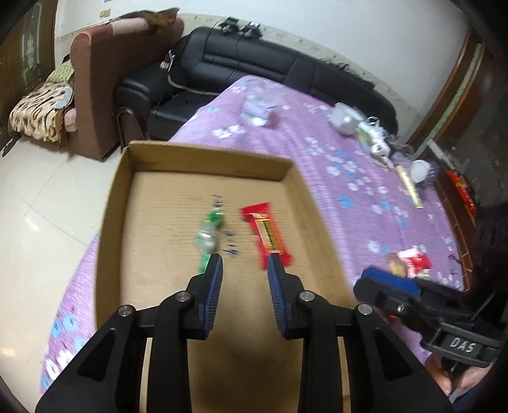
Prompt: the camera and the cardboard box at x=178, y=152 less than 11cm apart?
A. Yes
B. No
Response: B

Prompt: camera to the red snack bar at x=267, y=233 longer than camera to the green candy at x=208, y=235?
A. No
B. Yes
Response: B

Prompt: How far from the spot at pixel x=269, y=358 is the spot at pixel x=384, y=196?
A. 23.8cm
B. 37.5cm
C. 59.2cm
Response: B

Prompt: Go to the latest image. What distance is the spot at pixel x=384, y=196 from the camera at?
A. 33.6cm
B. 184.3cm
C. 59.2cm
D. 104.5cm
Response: A

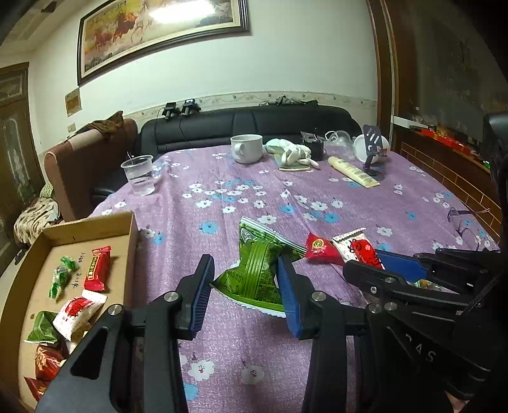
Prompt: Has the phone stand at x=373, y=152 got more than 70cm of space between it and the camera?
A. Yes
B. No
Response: B

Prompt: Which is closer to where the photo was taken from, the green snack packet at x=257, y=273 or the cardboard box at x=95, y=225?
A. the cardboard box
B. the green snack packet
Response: B

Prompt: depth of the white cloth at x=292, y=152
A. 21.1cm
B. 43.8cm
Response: B

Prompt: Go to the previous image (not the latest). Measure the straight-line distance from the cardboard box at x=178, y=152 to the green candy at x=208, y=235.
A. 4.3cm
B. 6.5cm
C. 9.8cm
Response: C

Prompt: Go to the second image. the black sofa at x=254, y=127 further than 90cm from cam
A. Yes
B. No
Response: A

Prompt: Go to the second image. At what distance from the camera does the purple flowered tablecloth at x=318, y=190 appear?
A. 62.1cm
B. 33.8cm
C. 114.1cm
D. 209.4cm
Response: B

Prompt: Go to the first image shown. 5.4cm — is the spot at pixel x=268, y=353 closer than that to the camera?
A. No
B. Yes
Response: A

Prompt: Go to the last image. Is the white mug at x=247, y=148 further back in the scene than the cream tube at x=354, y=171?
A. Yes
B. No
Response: A

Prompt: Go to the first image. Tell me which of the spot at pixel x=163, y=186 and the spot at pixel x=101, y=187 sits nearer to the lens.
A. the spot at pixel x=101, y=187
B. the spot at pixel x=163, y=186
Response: B

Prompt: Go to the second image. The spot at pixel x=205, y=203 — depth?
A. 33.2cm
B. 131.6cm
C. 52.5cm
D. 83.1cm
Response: A

